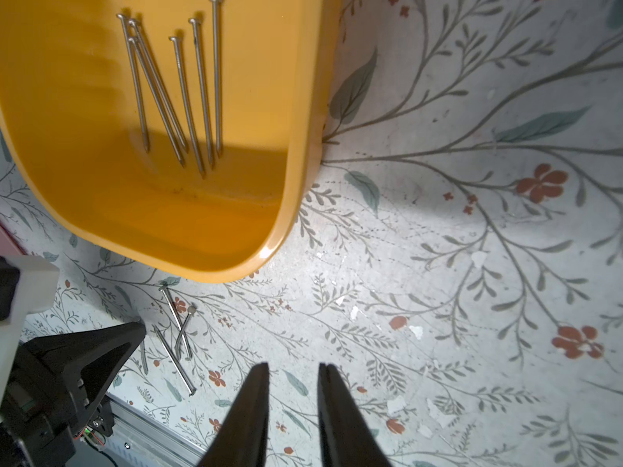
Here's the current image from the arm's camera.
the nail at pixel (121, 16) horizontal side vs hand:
Left.
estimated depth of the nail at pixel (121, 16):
6.0 inches.
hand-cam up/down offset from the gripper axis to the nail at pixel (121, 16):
Up by 4.8 inches.
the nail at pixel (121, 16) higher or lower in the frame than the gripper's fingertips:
Higher.
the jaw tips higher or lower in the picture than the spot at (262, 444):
Higher.
